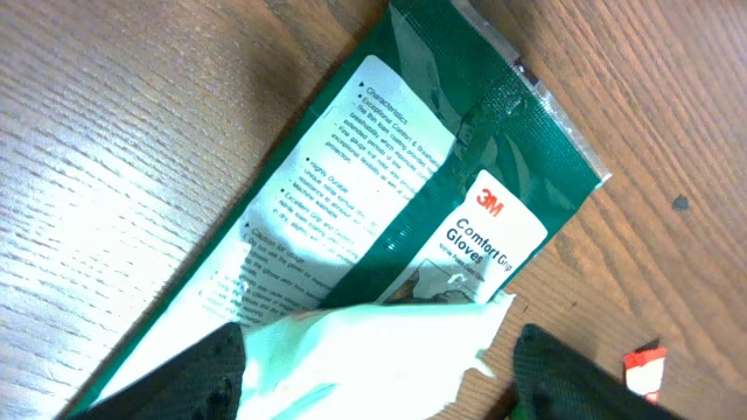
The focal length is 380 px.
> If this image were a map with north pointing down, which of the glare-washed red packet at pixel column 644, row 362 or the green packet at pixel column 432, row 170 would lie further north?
The glare-washed red packet
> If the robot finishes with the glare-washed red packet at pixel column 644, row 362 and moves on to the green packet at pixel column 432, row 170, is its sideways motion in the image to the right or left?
Left
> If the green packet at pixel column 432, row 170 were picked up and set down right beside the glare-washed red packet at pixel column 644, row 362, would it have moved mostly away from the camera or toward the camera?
Away from the camera
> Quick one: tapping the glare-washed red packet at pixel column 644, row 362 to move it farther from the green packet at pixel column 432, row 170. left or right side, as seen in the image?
Left
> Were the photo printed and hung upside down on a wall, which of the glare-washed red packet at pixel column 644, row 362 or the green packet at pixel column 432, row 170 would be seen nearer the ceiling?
The glare-washed red packet
